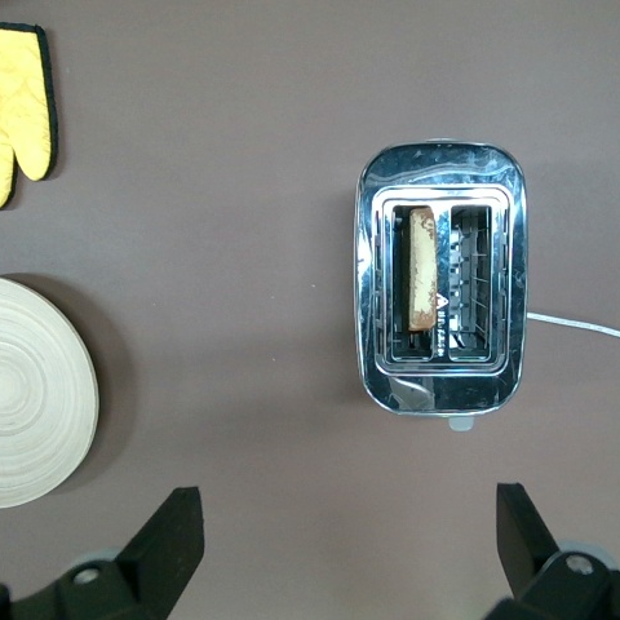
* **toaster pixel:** (442, 289)
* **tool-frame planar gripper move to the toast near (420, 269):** right: 0.044 meters, up: 0.065 meters
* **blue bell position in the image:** not in view
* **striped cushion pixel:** not in frame
